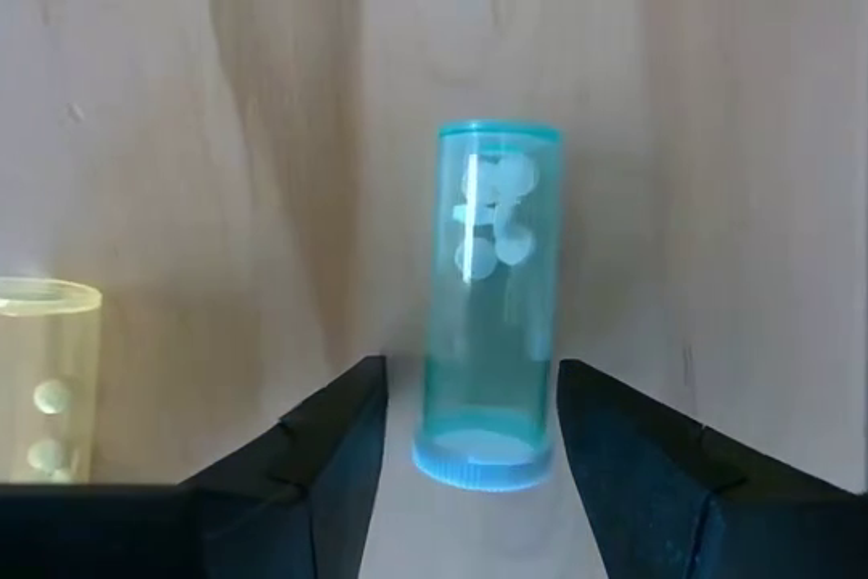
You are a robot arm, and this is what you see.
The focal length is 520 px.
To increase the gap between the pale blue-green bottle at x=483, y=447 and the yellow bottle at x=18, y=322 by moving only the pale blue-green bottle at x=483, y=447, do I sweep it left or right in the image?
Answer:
right
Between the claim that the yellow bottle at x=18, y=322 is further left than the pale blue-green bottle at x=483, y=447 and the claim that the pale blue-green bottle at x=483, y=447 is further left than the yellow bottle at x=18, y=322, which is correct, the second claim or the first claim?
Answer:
the first claim
